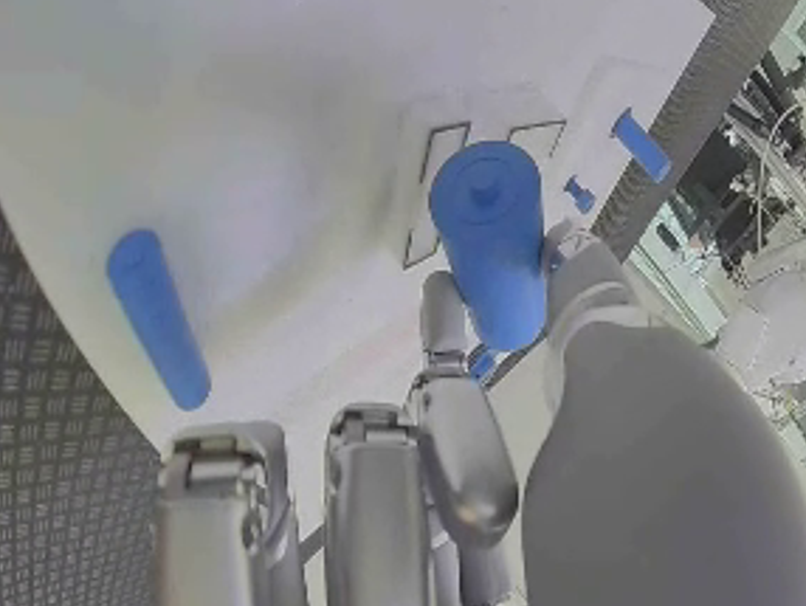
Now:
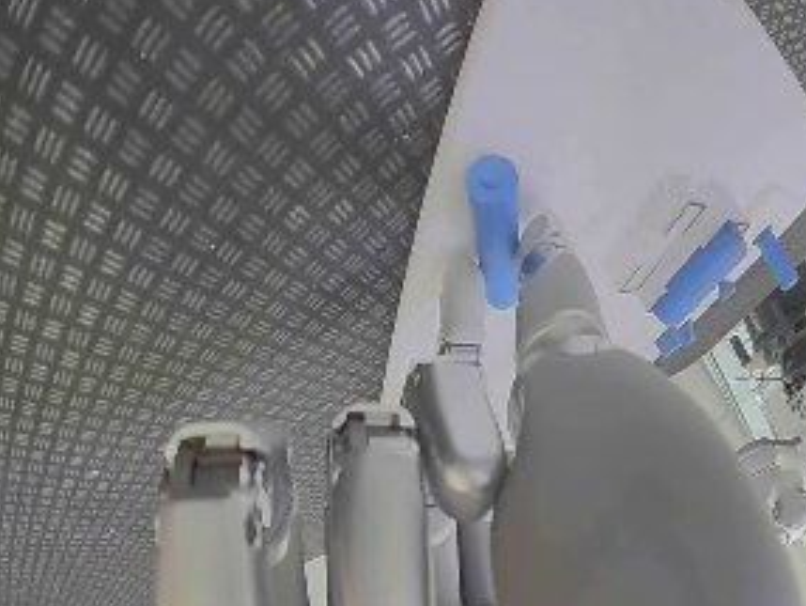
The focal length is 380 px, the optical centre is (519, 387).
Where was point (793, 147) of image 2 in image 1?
[618, 6]
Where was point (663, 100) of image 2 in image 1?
[306, 30]
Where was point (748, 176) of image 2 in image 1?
[552, 60]
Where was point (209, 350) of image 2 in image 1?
[2, 527]
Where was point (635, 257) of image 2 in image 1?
[401, 223]
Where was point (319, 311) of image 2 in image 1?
[63, 453]
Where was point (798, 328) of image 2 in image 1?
[726, 203]
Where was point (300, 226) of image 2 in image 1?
out of view
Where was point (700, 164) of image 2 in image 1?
[447, 74]
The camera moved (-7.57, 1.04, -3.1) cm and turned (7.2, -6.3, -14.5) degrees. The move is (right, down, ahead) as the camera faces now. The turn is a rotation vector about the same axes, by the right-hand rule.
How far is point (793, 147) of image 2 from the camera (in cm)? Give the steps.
Same point in image 1: (618, 6)
Lens distortion: too large to triangulate
Estimated depth ≈ 18.6 cm
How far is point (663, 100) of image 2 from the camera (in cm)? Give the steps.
Same point in image 1: (306, 30)
Lens distortion: too large to triangulate
Estimated depth ≈ 11.2 cm
